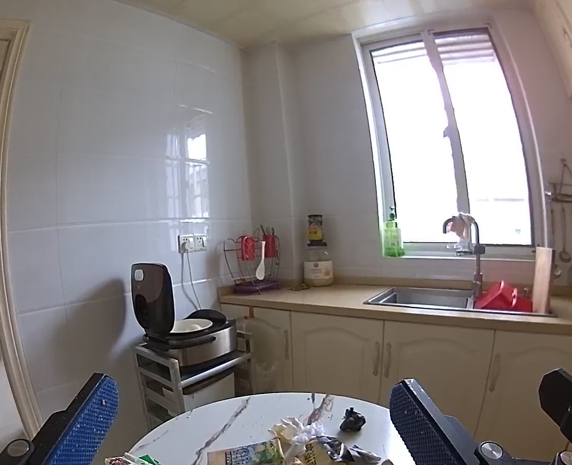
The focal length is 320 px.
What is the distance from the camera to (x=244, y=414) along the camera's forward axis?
2.024 ft

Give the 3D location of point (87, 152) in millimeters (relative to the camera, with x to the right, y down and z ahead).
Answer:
(-771, -352, 1116)

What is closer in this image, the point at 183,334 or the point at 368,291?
the point at 183,334

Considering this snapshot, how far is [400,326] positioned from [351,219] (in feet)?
2.684

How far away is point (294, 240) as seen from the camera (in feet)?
6.053

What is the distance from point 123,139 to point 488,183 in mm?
1814

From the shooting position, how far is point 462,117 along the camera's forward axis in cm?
161.1

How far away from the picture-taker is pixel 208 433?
1.759ft

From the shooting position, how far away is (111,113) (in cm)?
121.7

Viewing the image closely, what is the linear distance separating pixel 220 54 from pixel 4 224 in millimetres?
1590

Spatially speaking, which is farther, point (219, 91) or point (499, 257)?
point (219, 91)

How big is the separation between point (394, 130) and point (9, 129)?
1911 millimetres

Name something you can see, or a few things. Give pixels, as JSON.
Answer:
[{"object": "sink", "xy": [424, 298]}]

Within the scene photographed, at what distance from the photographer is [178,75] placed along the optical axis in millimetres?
1552

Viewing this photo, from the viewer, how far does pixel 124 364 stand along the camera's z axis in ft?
3.804

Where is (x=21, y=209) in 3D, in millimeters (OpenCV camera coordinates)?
(-910, -123, 877)

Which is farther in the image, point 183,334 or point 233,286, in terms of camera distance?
point 233,286

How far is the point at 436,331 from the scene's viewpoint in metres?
1.063
